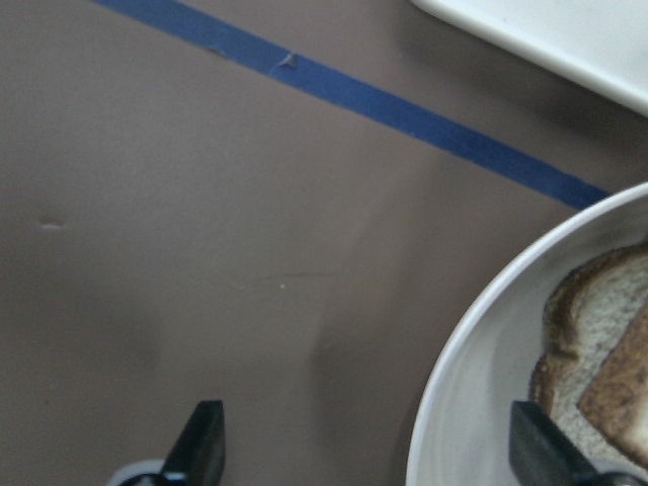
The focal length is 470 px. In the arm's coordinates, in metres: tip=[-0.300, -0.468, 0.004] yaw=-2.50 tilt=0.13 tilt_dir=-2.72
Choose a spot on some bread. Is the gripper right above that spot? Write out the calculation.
Bread: at (590, 309)
Spot straight below the gripper: (357, 398)
Gap right in the picture ≈ 0.074 m
Gap up in the picture ≈ 0.036 m
Picture right, in the arm's axes = (cos(yaw), sin(yaw)) = (cos(-2.50), sin(-2.50)) = (-0.801, -0.598)
Picture up, in the arm's axes = (-sin(yaw), cos(yaw)) = (0.598, -0.801)
Move = gap right * picture right + gap up * picture up = 0.074 * (-0.801, -0.598) + 0.036 * (0.598, -0.801) = (-0.038, -0.073) m
Target = tip + move = (-0.300, -0.468) + (-0.038, -0.073) = (-0.338, -0.541) m
Length of the move = sqrt((-0.038)^2 + (-0.073)^2) = 0.082 m
Lined up (within 0.02 m)? 0.082 >= 0.02, so no
